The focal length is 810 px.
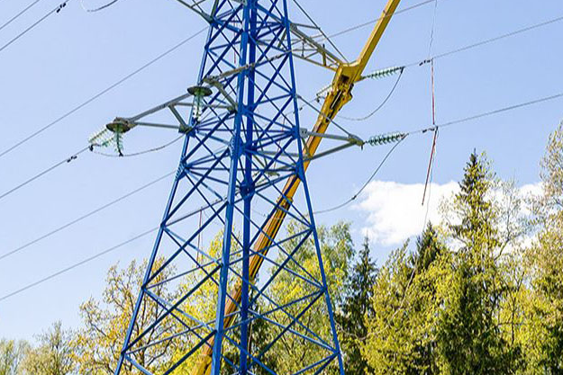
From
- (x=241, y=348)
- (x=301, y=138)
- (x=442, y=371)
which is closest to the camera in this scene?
(x=241, y=348)

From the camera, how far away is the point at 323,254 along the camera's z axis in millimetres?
34406

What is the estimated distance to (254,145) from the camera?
1128 cm

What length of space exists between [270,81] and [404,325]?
1211 cm

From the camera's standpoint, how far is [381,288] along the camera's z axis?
22.9 meters

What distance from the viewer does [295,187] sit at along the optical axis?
13.6m

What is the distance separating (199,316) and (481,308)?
7.25m

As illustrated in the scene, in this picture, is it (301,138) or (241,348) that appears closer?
(241,348)

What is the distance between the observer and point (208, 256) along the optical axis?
35.3 ft

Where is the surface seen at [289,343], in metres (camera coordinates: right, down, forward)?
(0.29, 5.15, 27.16)

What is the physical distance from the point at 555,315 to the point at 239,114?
38.9ft

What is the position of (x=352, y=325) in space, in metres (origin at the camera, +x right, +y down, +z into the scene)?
(2.58, 4.98, 29.52)

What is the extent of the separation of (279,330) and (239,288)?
11483 millimetres

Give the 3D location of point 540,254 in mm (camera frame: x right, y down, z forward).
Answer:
(6158, 1578, 19083)

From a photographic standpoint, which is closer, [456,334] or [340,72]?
[340,72]

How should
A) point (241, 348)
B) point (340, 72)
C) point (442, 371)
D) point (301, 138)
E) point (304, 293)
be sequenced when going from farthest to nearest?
point (304, 293)
point (442, 371)
point (340, 72)
point (301, 138)
point (241, 348)

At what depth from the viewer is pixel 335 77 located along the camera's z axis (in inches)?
579

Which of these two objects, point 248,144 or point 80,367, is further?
point 80,367

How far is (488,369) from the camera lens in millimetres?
20566

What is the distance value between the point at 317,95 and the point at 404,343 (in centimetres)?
939

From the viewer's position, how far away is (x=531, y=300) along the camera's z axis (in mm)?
21155

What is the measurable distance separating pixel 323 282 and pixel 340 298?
20.8 meters

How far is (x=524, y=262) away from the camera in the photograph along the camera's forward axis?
65.2ft
